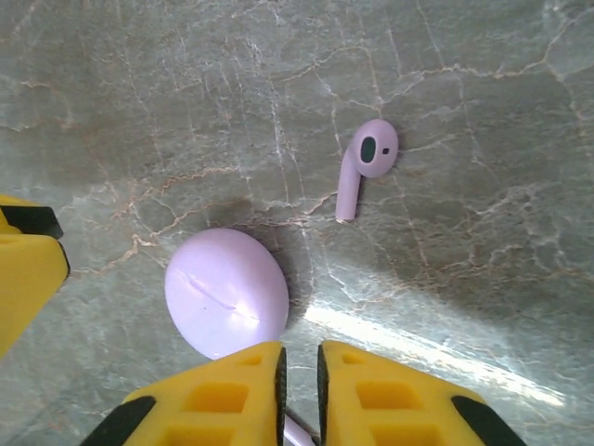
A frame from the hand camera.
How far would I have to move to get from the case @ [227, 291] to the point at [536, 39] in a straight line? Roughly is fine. About 109 mm.
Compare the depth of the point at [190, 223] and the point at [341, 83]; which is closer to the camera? The point at [341, 83].
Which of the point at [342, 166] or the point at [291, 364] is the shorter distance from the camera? The point at [342, 166].
